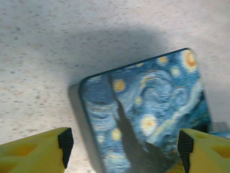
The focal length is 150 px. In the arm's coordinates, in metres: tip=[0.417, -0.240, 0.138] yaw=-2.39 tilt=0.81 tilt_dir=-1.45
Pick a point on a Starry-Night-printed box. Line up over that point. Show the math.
Starry-Night-printed box: at (145, 111)
Spot straight below the gripper: (96, 125)
Error right in the image ≈ 0.055 m
Error up in the image ≈ 0.012 m
Image right, in the arm's axes = (cos(yaw), sin(yaw)) = (cos(-2.39), sin(-2.39)) = (-0.731, -0.683)
Image up, in the arm's axes = (-sin(yaw), cos(yaw)) = (0.683, -0.731)
Move = error right * image right + error up * image up = 0.055 * (-0.731, -0.683) + 0.012 * (0.683, -0.731) = (-0.032, -0.046) m
Goal = tip + move = (0.417, -0.240) + (-0.032, -0.046) = (0.385, -0.286) m
Distance to move = sqrt((-0.032)^2 + (-0.046)^2) = 0.056 m
Lined up before moving (within 0.02 m)? 0.056 >= 0.02, so no
